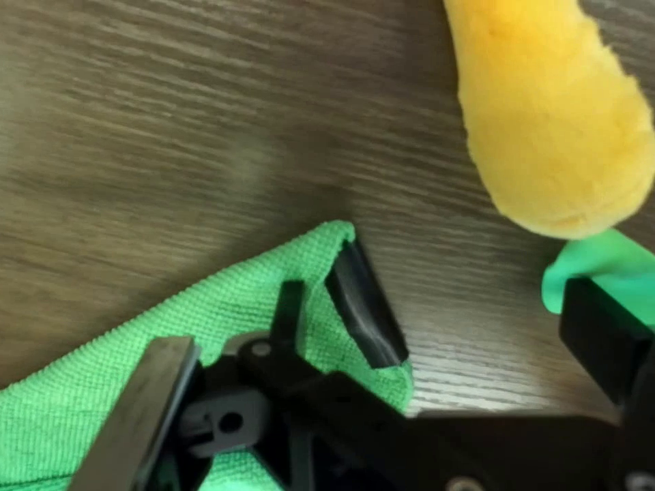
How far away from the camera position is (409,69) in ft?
0.467

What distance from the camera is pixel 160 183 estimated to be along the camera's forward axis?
0.158 m

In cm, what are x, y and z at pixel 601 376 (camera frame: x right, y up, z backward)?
(7.6, -3.7, -13.6)

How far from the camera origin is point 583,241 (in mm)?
147

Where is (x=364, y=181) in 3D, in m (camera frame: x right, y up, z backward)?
(0.012, 0.020, -0.156)

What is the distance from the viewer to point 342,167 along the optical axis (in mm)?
154

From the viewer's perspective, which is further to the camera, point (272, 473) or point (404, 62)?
point (404, 62)

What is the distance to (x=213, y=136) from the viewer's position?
0.151 metres

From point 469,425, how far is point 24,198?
0.479 ft

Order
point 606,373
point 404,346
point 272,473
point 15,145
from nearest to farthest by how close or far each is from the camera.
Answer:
point 272,473
point 606,373
point 15,145
point 404,346

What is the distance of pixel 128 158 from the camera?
15.4 cm

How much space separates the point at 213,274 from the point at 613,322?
0.398 feet

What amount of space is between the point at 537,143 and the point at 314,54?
6.7cm

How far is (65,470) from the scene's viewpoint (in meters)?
0.192

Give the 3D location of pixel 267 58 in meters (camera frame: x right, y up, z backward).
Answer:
(-0.017, 0.052, -0.142)

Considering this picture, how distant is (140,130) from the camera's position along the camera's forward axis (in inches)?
5.93

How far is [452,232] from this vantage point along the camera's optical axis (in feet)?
0.535

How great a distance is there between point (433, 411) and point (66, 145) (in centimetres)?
15.9

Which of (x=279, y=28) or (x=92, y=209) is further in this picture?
(x=92, y=209)

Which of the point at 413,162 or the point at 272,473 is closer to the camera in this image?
the point at 272,473

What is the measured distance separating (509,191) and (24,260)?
152mm

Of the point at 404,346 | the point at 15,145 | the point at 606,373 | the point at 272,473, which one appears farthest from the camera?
the point at 404,346

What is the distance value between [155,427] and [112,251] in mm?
92
